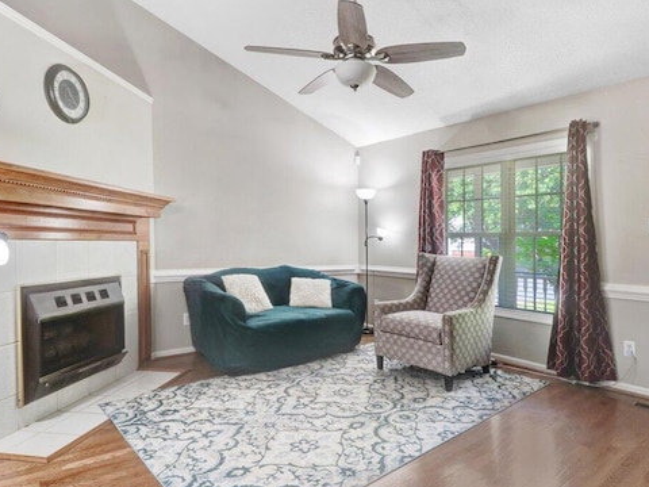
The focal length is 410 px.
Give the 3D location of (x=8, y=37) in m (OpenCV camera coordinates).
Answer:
(-1.89, -1.24, 2.64)

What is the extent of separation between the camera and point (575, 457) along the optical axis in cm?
206

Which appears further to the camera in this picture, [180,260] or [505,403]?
[180,260]

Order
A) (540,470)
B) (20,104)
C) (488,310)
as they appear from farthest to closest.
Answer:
(488,310) → (20,104) → (540,470)

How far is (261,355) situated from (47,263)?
1652 mm

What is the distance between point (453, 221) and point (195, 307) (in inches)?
109

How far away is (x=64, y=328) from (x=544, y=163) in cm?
398

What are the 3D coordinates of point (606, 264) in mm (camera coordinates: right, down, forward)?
(2203, 165, 3086)

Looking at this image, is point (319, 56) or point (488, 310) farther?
point (488, 310)

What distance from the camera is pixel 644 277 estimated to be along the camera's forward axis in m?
2.89

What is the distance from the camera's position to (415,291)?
3862mm

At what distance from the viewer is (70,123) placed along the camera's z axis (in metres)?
3.12

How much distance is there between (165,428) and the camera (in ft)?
8.35

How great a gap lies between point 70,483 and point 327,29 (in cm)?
349

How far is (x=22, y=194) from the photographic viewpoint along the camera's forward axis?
2510mm

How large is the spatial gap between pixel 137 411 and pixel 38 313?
0.88 meters

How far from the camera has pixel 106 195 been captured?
314cm

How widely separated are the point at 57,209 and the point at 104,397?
1.38 meters

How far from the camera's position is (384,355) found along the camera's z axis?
11.5 ft

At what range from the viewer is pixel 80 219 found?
121 inches

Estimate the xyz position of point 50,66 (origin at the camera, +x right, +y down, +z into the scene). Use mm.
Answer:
(-1841, -1190, 2949)

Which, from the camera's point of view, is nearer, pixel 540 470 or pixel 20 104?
pixel 540 470

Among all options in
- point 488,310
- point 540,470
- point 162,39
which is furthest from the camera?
point 162,39
